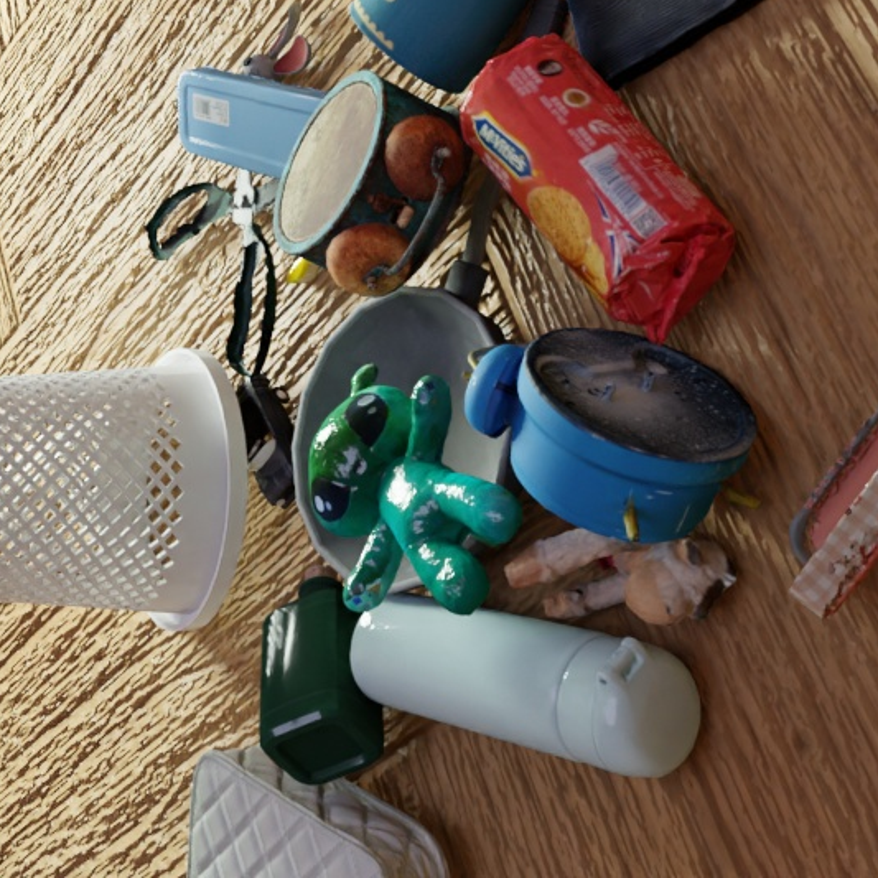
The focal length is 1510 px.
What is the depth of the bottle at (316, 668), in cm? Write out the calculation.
Edge pixels: (304, 579), (354, 775)
Actual span parallel to the image plane ~ 12.1 cm
Apparent span = sqrt((354 - 304)**2 + (775 - 579)**2) = 202 px
Depth = focal length * actual span / apparent span = 1510 * 12.1 / 202 = 90.5 cm
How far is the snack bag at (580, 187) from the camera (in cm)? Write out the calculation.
Edge pixels: (486, 63), (700, 300)
Actual span parallel to the image plane ~ 16.5 cm
Apparent span = sqrt((700 - 486)**2 + (300 - 63)**2) = 319 px
Depth = focal length * actual span / apparent span = 1510 * 16.5 / 319 = 78.1 cm
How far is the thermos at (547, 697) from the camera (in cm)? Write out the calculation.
Edge pixels: (353, 628), (699, 728)
Actual span parallel to the image plane ~ 19.1 cm
Apparent span = sqrt((699 - 353)**2 + (728 - 628)**2) = 360 px
Depth = focal length * actual span / apparent span = 1510 * 19.1 / 360 = 80.1 cm
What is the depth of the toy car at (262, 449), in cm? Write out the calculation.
Edge pixels: (258, 374), (279, 508)
Actual span parallel to the image plane ~ 8.9 cm
Apparent span = sqrt((279 - 258)**2 + (508 - 374)**2) = 136 px
Depth = focal length * actual span / apparent span = 1510 * 8.9 / 136 = 98.8 cm
